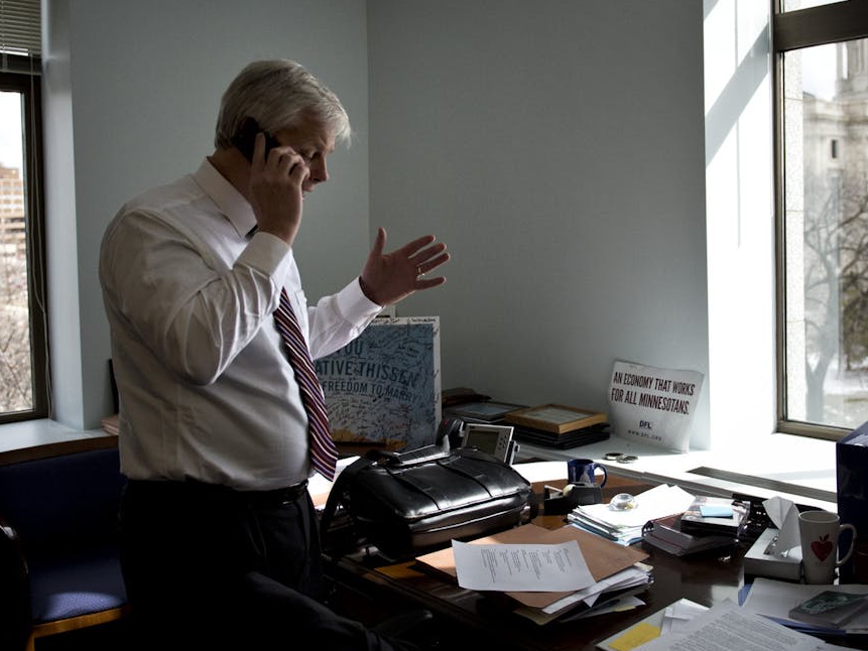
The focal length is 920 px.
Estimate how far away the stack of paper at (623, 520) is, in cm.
226.2
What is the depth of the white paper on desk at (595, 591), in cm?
178.6
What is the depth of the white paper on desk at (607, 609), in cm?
176.3
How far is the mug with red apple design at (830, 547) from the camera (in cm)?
186.0
